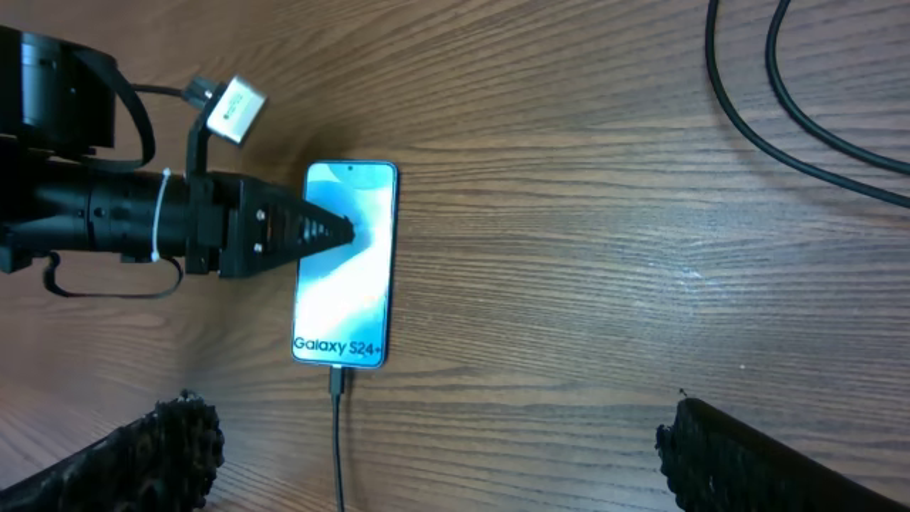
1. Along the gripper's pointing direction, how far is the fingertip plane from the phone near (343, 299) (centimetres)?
approx. 23.9 cm
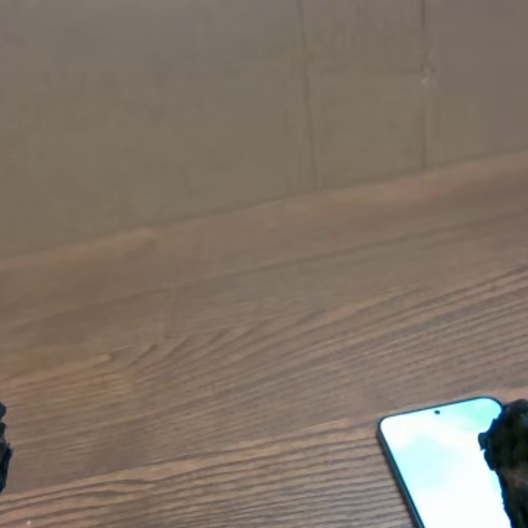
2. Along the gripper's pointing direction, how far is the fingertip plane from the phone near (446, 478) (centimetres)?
approx. 10.6 cm
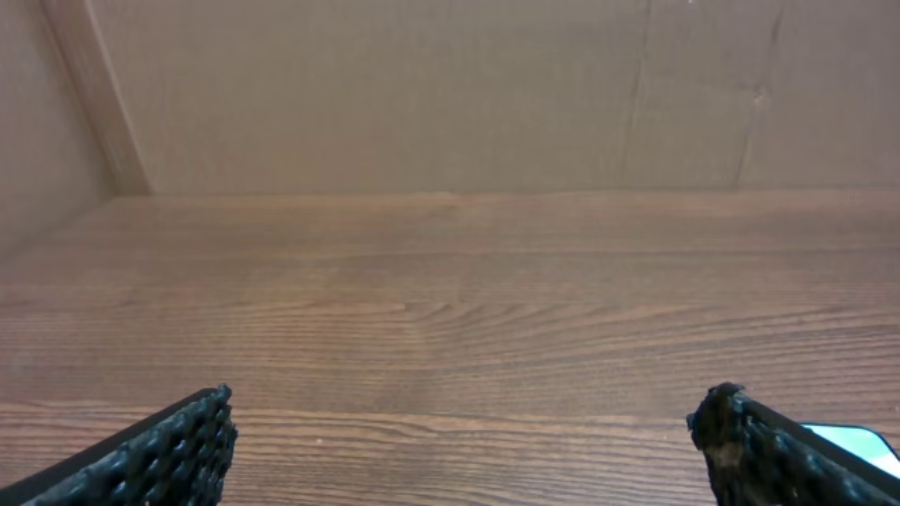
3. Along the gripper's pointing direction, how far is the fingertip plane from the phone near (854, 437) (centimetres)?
approx. 12.0 cm
